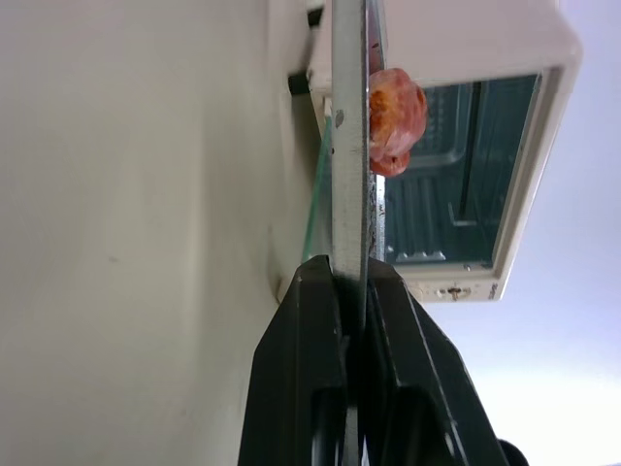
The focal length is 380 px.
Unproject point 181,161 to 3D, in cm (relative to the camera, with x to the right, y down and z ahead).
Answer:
(-5.1, -2.9, 15.2)

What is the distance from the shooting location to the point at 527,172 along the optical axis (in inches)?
13.90

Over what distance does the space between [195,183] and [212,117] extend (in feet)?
0.113

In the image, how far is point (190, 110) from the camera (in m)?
0.157

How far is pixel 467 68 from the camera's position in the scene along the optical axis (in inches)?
10.41

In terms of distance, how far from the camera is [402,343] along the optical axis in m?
0.063

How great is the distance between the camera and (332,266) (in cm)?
7.6

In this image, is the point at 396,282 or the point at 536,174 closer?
the point at 396,282

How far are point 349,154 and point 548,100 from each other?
11.49 inches

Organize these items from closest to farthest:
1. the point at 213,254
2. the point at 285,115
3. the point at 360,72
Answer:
the point at 360,72 < the point at 213,254 < the point at 285,115

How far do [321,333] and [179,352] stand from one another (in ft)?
0.350

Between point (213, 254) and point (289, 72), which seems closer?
point (213, 254)

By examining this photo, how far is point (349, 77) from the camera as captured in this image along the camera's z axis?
71mm

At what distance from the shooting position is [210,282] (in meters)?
0.172

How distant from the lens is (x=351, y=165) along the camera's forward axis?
7.2 centimetres

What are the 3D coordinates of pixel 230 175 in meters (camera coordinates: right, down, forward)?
(-0.040, -0.030, 0.191)

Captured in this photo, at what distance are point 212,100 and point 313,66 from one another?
14.2cm

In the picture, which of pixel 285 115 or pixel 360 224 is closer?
pixel 360 224

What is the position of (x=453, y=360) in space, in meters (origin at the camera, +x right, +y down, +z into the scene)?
(0.023, 0.021, 0.062)

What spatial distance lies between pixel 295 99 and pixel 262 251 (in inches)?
5.58

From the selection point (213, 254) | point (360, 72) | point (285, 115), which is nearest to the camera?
point (360, 72)

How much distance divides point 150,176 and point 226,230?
0.059m

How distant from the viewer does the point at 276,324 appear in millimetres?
69
